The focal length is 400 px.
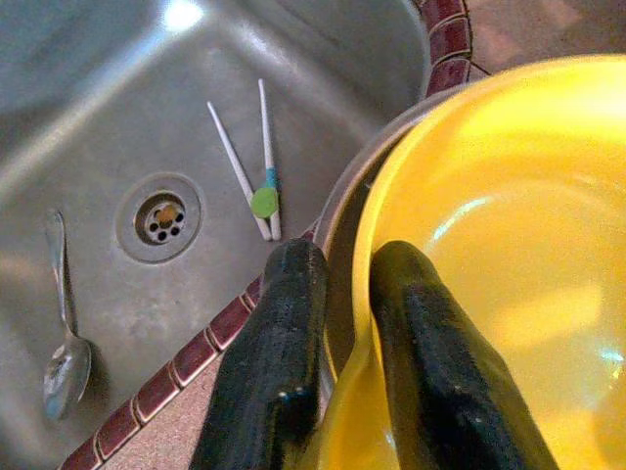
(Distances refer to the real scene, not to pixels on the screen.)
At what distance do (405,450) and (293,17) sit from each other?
316mm

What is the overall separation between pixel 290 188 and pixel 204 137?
0.103m

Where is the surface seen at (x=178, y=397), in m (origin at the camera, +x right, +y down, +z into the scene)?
(-0.052, 0.063, 0.152)

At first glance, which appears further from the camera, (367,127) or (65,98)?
(65,98)

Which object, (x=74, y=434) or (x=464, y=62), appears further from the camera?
(x=74, y=434)

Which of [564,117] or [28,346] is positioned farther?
[28,346]

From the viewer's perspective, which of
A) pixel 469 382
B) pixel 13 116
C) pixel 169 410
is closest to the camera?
pixel 469 382

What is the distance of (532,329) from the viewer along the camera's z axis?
12.2cm

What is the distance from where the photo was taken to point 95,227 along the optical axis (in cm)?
37.2

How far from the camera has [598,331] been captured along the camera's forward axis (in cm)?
12.2

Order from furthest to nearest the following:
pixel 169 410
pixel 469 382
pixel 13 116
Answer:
pixel 13 116 → pixel 169 410 → pixel 469 382

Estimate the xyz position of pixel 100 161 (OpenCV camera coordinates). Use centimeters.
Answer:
(-20.9, -7.2, 38.4)

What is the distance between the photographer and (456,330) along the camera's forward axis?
66 millimetres

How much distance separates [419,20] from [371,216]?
0.144m

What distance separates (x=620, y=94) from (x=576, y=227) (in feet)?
0.140

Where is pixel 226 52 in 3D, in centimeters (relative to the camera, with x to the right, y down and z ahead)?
(-8.5, -17.8, 38.3)

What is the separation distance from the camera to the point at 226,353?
6.7 centimetres

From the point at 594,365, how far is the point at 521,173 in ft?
0.209

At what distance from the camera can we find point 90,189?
0.381 metres

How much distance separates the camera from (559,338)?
122 millimetres

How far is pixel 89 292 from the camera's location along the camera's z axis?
1.163 ft

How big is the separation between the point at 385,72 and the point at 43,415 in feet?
1.191

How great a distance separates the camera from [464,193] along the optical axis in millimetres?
127
